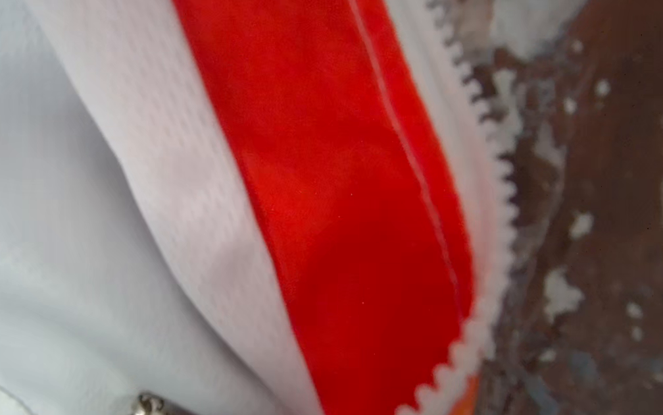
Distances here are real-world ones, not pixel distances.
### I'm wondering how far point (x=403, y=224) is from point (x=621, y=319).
42 millimeters

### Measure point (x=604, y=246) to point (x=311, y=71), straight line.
59 millimeters

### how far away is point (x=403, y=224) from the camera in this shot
84 millimeters

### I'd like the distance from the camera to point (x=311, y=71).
81 millimeters

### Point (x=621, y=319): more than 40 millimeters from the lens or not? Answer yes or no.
Yes

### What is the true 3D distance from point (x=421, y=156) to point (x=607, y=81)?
31 millimeters

